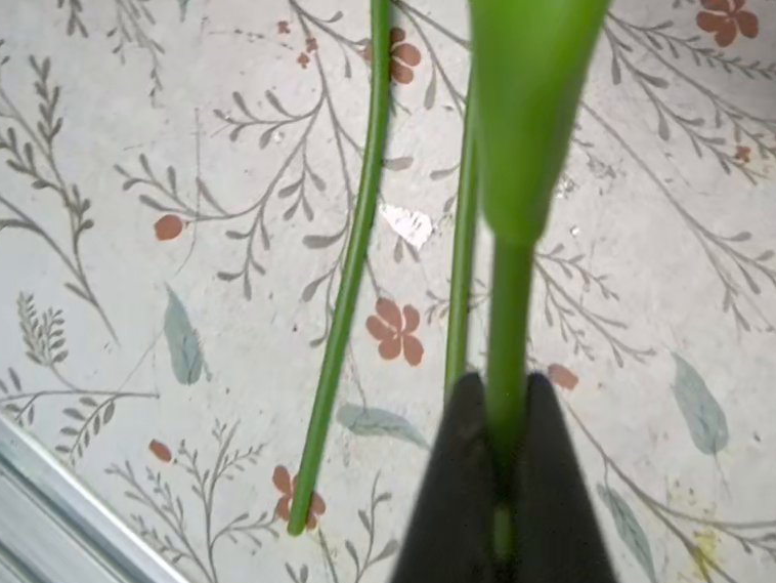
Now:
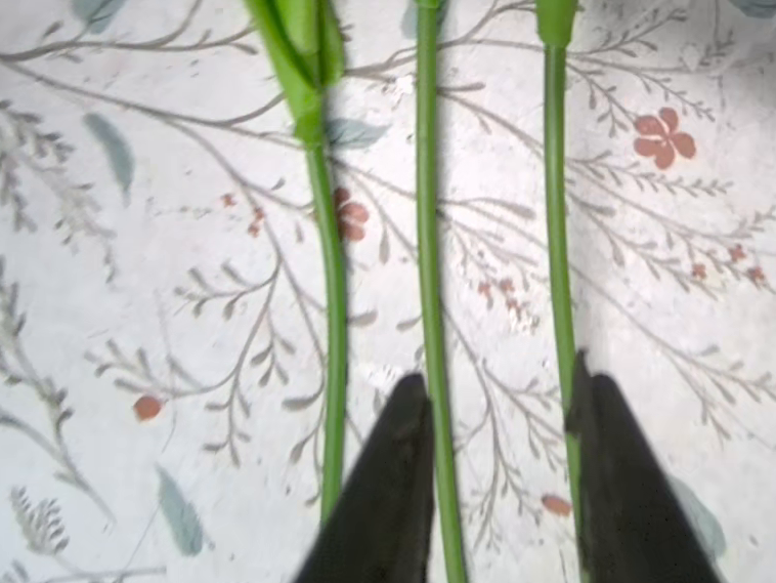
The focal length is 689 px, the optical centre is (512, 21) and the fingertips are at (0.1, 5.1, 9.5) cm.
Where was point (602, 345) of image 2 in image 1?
[634, 217]
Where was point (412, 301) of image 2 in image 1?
[450, 151]
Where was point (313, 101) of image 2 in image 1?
out of view
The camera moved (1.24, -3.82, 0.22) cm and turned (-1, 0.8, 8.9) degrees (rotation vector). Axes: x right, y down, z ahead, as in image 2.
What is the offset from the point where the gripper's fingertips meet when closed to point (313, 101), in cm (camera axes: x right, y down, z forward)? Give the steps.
Match in image 1: out of view, so can't triangulate
Depth ≈ 17.3 cm
Right of the camera = (x − centre x) × depth / focal length = (313 − 512) × 17.3 / 689 = -5.0 cm
Down from the camera = (y − centre y) × depth / focal length = (101 − 21) × 17.3 / 689 = 2.0 cm
From the fingertips = (right, down, depth) − fingertips = (-5.0, 2.0, 17.3) − (0.1, 5.1, 9.5) = (-5.1, -3.1, 7.8) cm
Between the fingers? no
